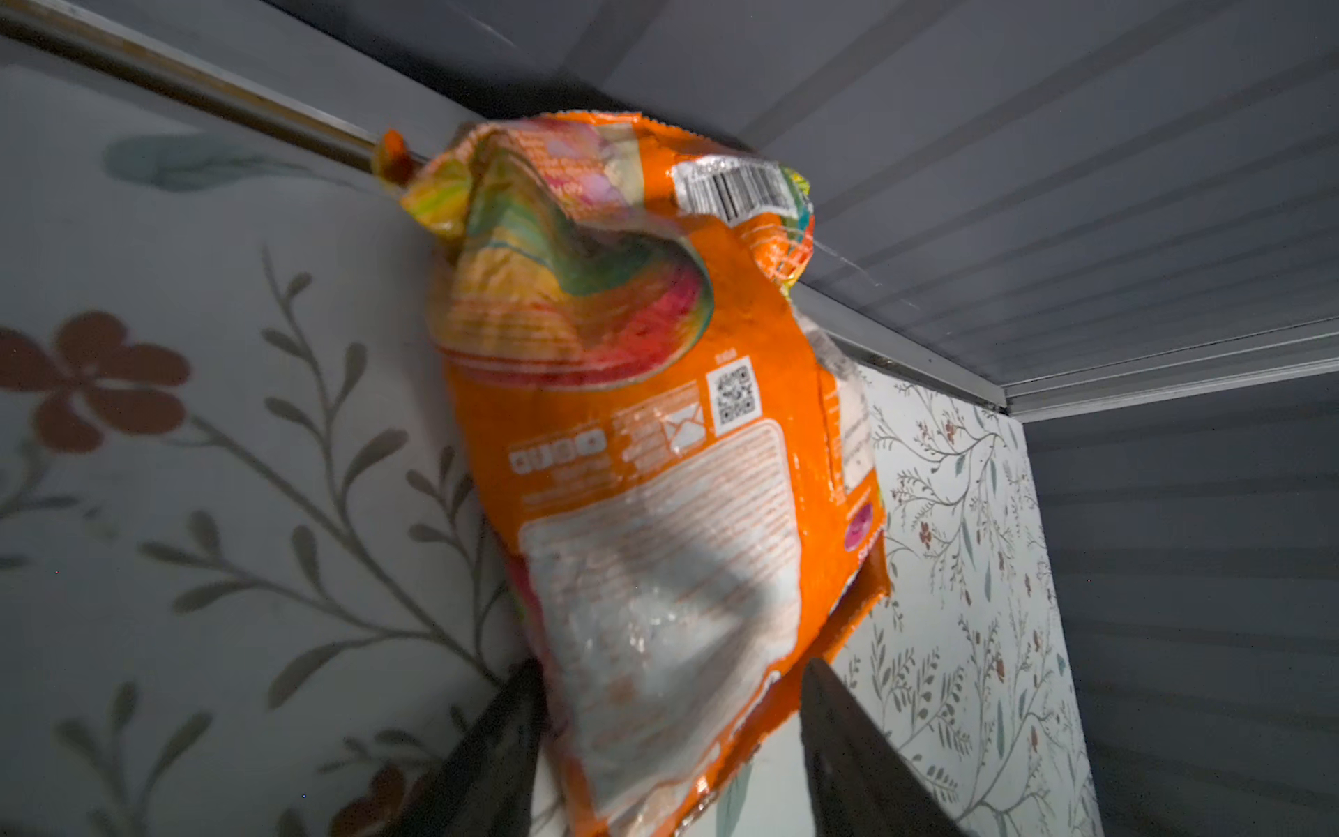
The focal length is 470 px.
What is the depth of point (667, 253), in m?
0.089
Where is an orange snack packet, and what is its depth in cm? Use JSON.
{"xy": [662, 411], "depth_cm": 8.0}
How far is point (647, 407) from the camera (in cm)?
7.9
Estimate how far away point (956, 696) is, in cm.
25.0
